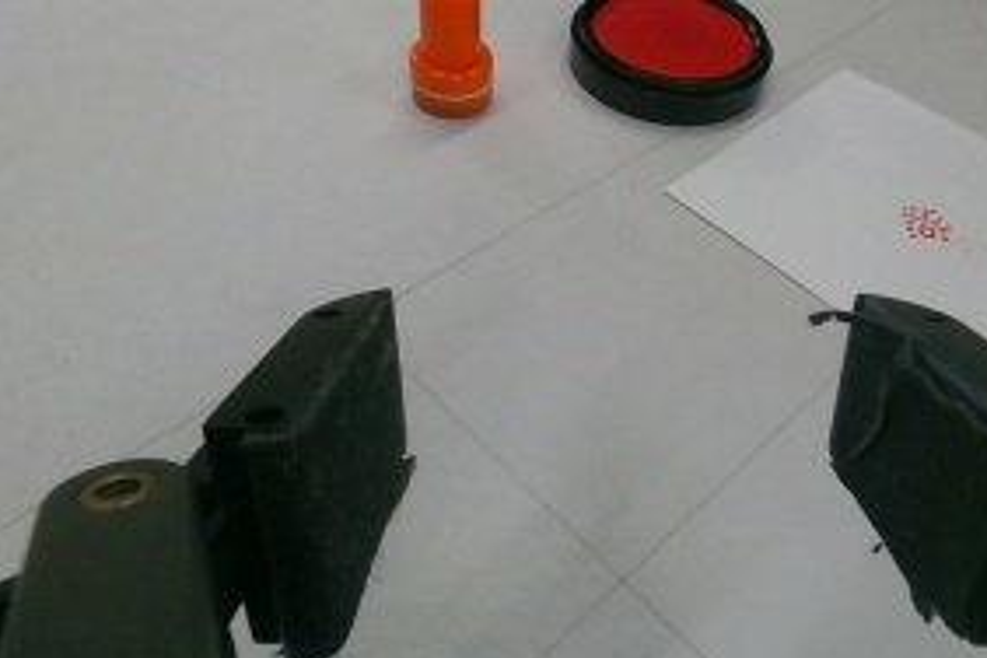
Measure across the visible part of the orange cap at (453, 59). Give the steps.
Physical size ≈ 2.4 cm
Edge pixels: (411, 59), (491, 59)
Size in pixels = 491 - 411 = 80 px
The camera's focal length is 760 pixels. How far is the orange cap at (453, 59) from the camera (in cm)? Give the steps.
Distance = focal length × physical size / size in pixels = 760 × 2.4 / 80 = 22.8 cm
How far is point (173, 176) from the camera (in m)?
0.210
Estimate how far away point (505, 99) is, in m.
0.245
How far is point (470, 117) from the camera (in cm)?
23.8
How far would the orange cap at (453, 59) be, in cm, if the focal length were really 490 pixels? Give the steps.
Distance = focal length × physical size / size in pixels = 490 × 2.4 / 80 = 14.7 cm
